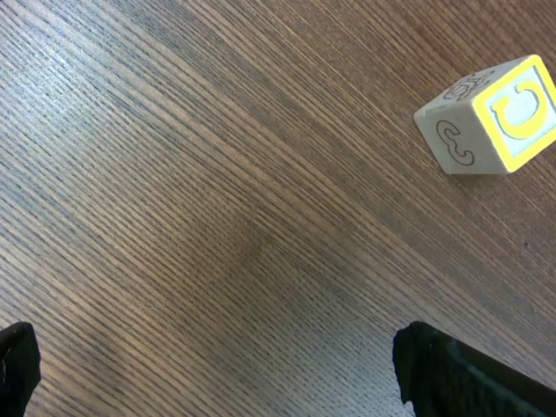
What is the fingertip distance to the yellow cube at x=491, y=116? I need it in inches. Reply in plain English.
The yellow cube at x=491, y=116 lies roughly 4.5 inches from the fingertips.
